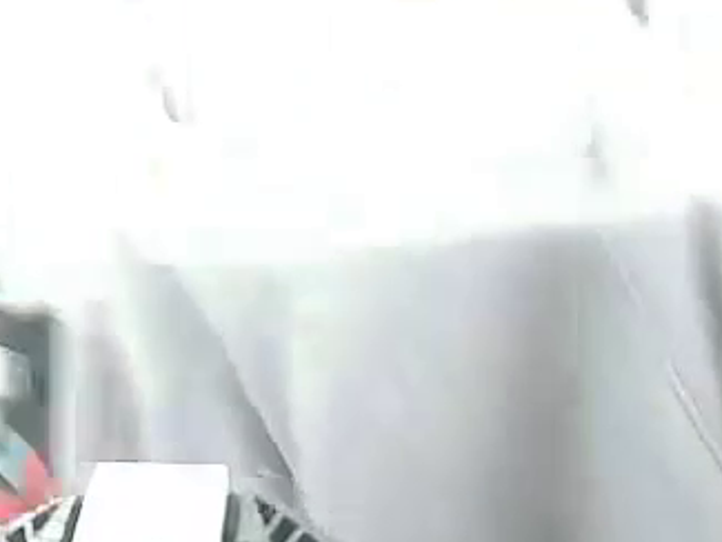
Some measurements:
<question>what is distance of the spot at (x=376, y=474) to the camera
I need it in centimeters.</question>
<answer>50.9</answer>
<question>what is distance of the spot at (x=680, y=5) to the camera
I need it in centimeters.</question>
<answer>180.7</answer>
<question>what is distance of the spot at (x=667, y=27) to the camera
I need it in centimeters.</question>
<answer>181.8</answer>
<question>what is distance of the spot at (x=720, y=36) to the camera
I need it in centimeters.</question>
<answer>177.1</answer>
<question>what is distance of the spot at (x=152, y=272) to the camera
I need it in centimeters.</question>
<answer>56.1</answer>
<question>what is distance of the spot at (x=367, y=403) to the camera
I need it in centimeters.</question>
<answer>50.8</answer>
